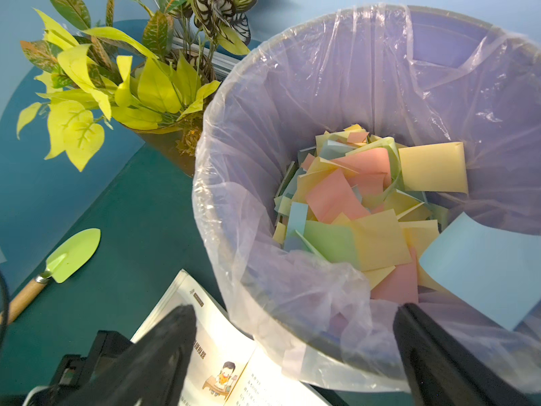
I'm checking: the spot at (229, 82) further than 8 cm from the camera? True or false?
True.
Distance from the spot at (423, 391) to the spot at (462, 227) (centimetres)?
12.1
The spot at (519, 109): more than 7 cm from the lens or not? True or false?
True.
